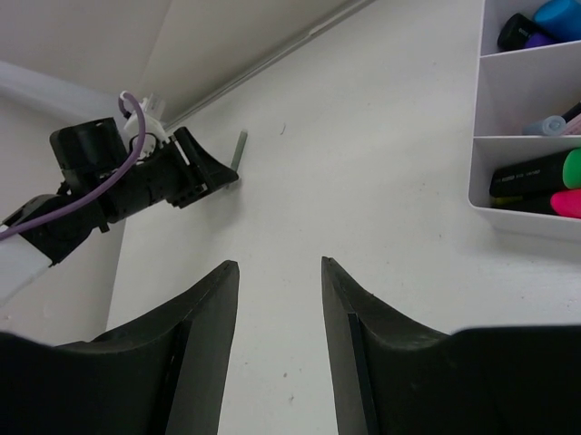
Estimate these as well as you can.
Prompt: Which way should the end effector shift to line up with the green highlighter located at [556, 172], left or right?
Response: right

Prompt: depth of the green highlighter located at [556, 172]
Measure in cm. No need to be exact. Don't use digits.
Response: twenty-three centimetres

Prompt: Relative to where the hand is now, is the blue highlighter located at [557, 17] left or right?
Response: right

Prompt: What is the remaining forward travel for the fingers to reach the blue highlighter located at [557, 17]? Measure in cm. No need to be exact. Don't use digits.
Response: seventeen centimetres

